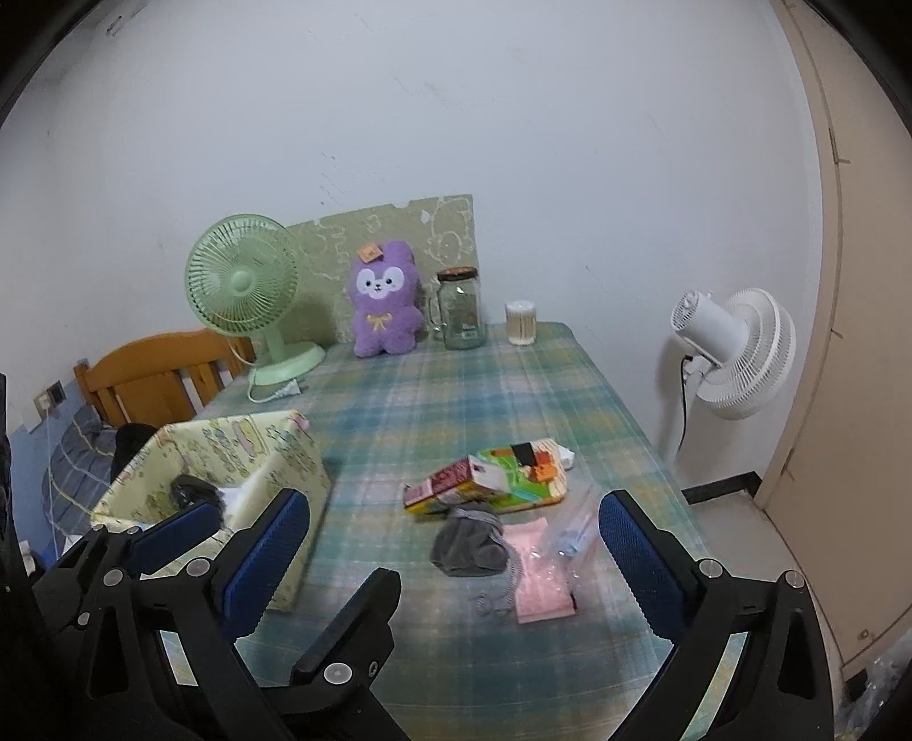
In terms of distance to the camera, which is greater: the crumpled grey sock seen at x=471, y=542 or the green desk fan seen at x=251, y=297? the green desk fan
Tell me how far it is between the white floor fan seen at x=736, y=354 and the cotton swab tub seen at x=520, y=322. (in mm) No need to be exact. 445 millimeters
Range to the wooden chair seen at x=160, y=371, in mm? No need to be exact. 758 millimeters
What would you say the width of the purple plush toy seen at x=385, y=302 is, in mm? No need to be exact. 126 millimeters
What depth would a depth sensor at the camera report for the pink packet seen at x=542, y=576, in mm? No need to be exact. 224 millimeters
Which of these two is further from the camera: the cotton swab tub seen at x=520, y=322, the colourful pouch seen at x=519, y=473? the cotton swab tub
